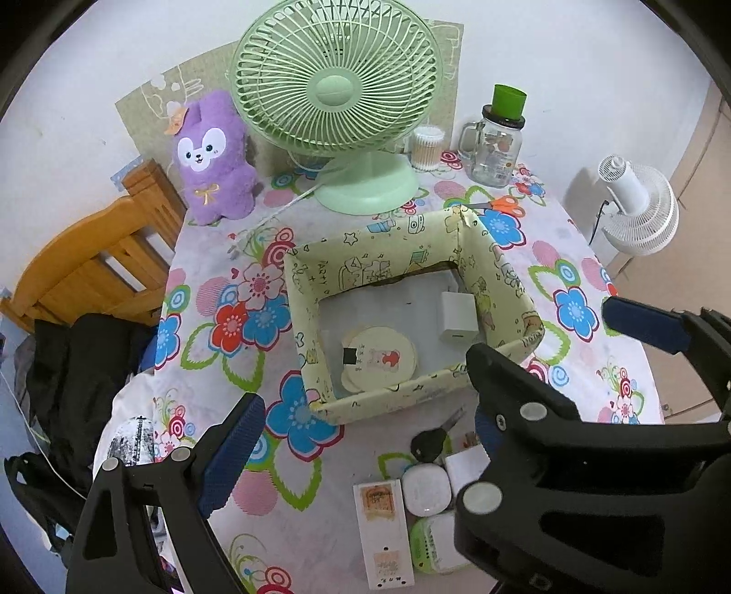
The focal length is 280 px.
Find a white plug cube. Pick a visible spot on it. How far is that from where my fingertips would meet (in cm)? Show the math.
Where the fingertips would meet: at (367, 392), depth ≈ 13.1 cm
White plug cube: at (458, 312), depth ≈ 28.8 cm
Ahead = object depth - fingertip depth = 28.8 - 13.1 = 15.7 cm
Right of the fingertips ≈ 9.5 cm
Down from the fingertips ≈ -4.2 cm
Straight-line distance = √(ahead² + right² + down²) = √(15.7² + 9.5² + (-4.2)²) = 18.8 cm
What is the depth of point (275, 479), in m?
0.248
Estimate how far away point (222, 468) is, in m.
0.075
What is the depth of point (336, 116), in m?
0.229
